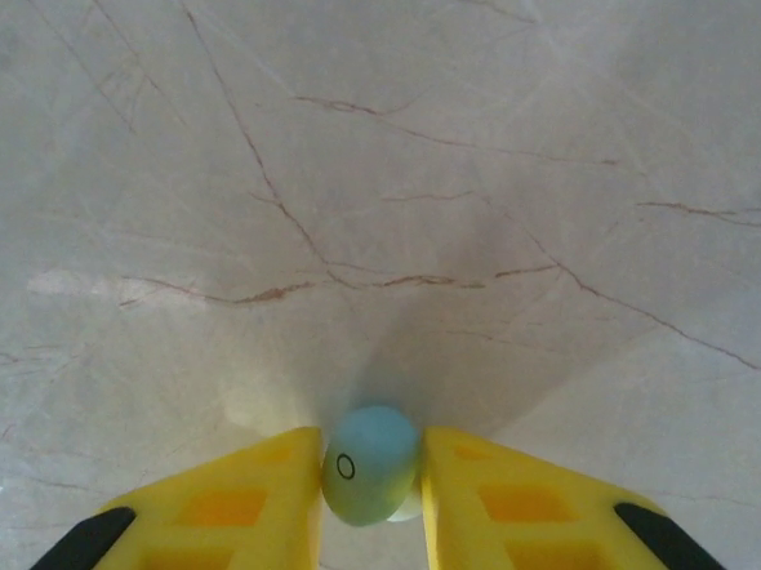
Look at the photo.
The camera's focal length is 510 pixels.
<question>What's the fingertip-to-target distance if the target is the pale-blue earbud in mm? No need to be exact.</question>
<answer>I estimate 12 millimetres.</answer>
